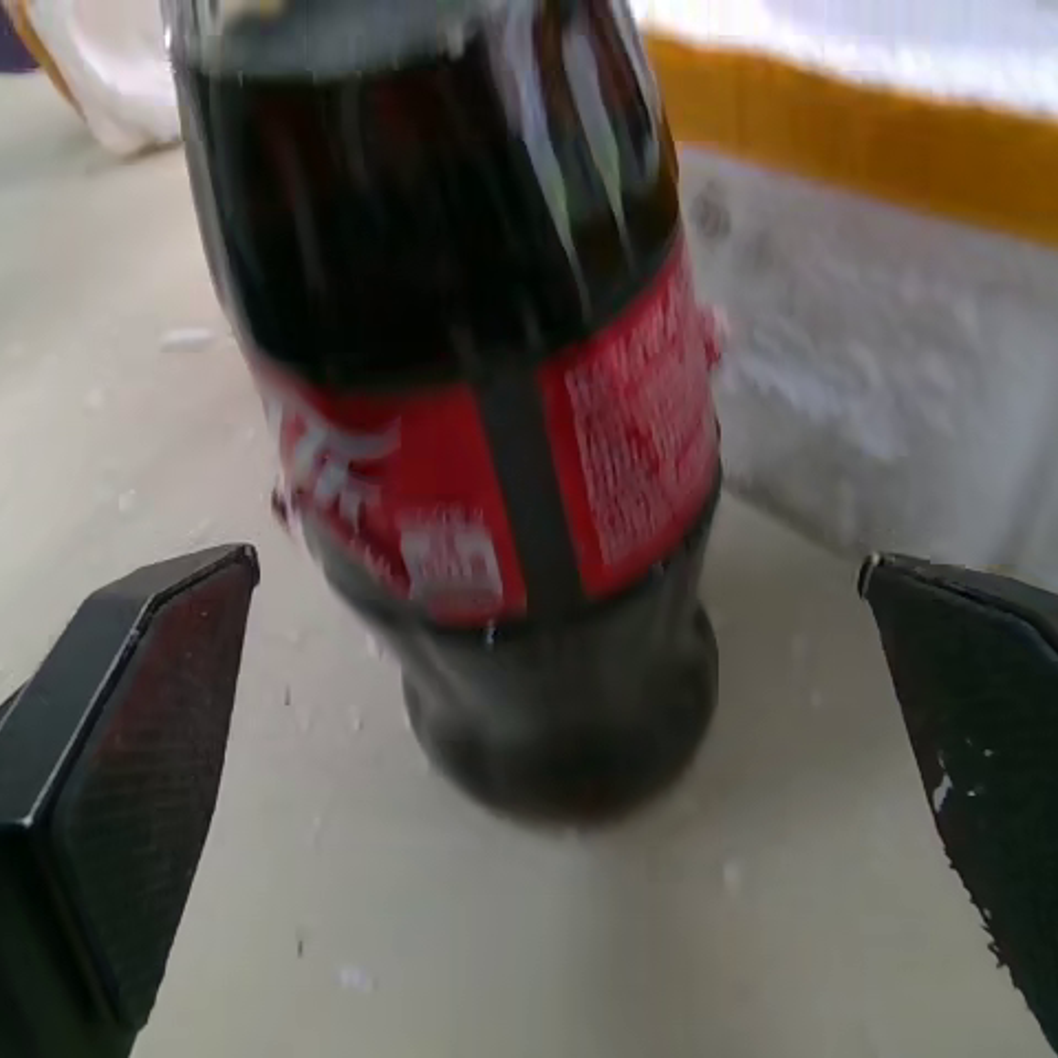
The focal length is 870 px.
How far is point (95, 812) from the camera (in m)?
0.062
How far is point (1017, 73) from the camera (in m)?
0.105
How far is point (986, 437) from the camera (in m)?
0.131
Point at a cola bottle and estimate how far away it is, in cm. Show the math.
Location: (521, 527)
Endpoints: (273, 433), (712, 337)
Apparent size = sqrt((712 - 273)^2 + (433 - 337)^2) = 449 px
Physical size: about 5.8 cm
Distance from the camera = focal length * physical size / apparent size = 870 * 5.8 / 449 = 11.2 cm
